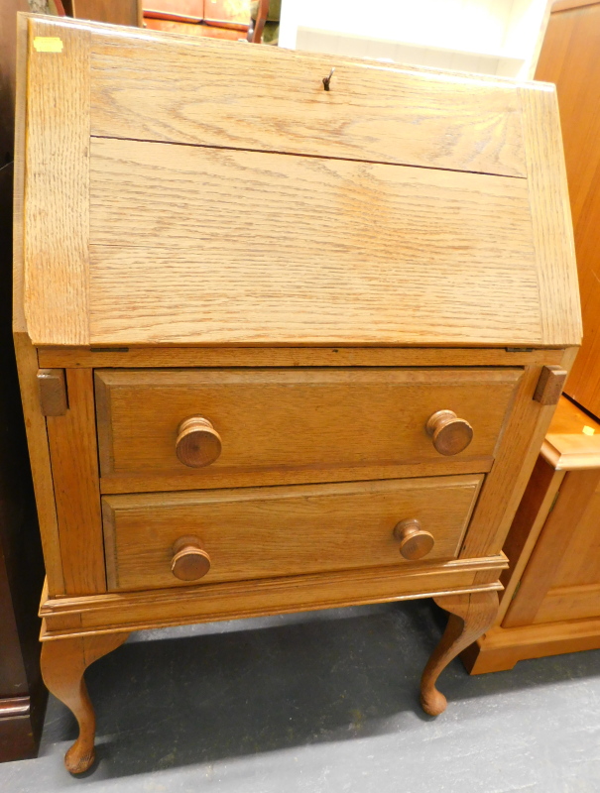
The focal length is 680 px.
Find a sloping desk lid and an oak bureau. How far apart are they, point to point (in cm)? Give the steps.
Sloping desk lid: at (281, 197), depth ≈ 91.5 cm
Oak bureau: at (277, 330), depth ≈ 88.6 cm
Gap across the image ≈ 18.2 cm
Depth gap = 91.5 - 88.6 = 2.9 cm
Total distance = √(gap across the image² + depth gap²) = √(18.2² + 2.9²) = 18.4 cm
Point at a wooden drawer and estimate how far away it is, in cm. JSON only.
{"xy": [292, 424], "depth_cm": 95.4}
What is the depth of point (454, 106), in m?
1.001
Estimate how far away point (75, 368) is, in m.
0.851
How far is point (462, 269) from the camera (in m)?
0.972
